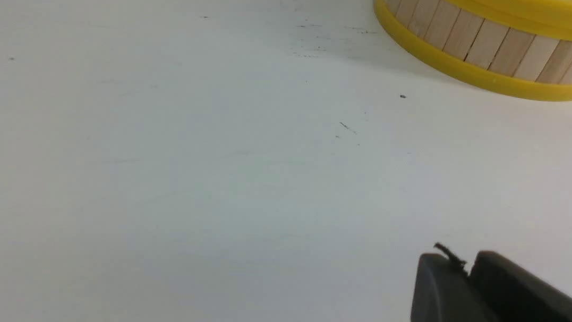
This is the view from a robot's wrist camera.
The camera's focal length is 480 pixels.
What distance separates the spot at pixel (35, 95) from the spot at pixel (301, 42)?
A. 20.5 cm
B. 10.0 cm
A
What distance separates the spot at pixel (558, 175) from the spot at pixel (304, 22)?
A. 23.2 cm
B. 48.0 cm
A
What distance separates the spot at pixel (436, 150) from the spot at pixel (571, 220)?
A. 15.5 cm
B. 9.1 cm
B
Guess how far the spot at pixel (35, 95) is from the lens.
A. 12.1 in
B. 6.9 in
A
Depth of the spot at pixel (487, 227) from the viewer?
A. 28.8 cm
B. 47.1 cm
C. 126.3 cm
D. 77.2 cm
A
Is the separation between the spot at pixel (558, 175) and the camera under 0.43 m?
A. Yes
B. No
A
